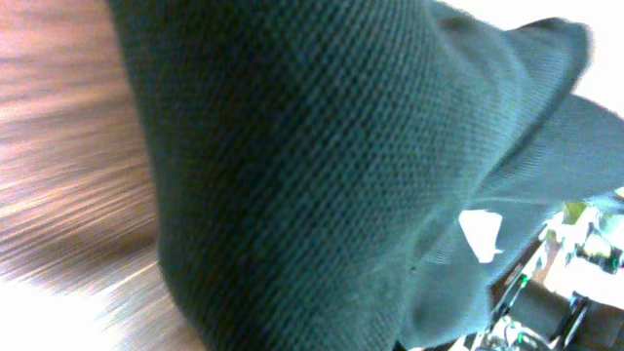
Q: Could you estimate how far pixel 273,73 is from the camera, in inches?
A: Roughly 2.3 inches from the viewpoint.
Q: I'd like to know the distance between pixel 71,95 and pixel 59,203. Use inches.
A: It comes to 0.9 inches.
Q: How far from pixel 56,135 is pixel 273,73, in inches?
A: Approximately 1.7 inches.
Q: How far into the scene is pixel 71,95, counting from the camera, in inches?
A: Approximately 2.3 inches.
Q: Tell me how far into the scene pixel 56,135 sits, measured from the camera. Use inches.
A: It's 2.3 inches away.
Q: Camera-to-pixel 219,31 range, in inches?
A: Its depth is about 2.2 inches.
